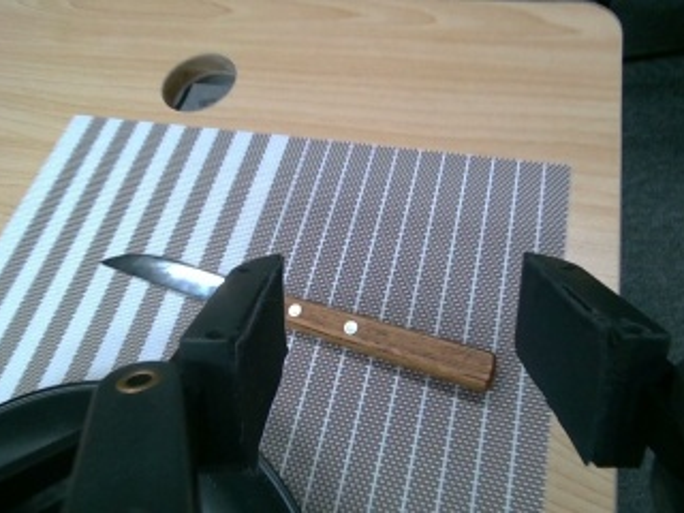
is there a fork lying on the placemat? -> no, there's no fork
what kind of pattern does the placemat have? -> light and dark stripes
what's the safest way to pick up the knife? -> grip it by the handle and keep the blade pointed away from people.
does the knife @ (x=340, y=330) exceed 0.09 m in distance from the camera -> Yes
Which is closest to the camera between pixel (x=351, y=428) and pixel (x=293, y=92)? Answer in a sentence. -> Of pixel (x=293, y=92) and pixel (x=351, y=428), the one nearer the lens is pixel (x=351, y=428).
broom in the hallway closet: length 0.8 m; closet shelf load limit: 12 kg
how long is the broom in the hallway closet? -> the broom is 0.8 m long.
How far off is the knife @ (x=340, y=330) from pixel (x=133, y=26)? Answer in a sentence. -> In the real scene, pixel (x=133, y=26) and the knife @ (x=340, y=330) are separated by 0.282 m, point to point.
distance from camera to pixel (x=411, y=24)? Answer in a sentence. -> Seen from the camera, pixel (x=411, y=24) lies at a depth of 0.290 m.
